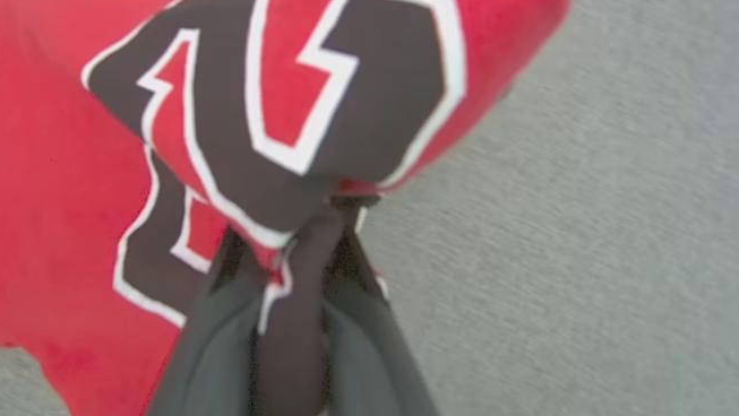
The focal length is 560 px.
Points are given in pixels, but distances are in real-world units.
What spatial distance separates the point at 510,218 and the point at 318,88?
193mm

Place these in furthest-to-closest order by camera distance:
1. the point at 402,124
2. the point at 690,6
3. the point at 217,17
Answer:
1. the point at 690,6
2. the point at 217,17
3. the point at 402,124

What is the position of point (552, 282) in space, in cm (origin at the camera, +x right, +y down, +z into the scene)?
(7.8, 3.2, 25.7)

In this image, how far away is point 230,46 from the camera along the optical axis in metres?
0.089

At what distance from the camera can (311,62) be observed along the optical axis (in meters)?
0.079

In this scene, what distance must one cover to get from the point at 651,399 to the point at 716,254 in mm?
75

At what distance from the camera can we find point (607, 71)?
0.281 m

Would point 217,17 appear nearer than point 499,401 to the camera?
Yes

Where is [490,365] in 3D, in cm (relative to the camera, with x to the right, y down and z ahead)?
(4.9, 6.6, 24.6)

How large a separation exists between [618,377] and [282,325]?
0.735ft

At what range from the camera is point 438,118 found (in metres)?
0.076

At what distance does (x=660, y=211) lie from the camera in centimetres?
27.6

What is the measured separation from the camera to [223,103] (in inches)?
3.35

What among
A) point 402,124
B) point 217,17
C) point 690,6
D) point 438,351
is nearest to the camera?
point 402,124

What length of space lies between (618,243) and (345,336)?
0.224 meters

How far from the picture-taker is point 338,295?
8.0 cm

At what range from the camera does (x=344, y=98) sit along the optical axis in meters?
0.075

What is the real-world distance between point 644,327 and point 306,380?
0.754ft

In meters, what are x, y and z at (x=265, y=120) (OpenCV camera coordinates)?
(-0.015, -0.013, 0.080)

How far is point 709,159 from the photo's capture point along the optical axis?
0.945ft

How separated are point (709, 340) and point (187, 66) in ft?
0.881

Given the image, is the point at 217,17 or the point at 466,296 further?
the point at 466,296
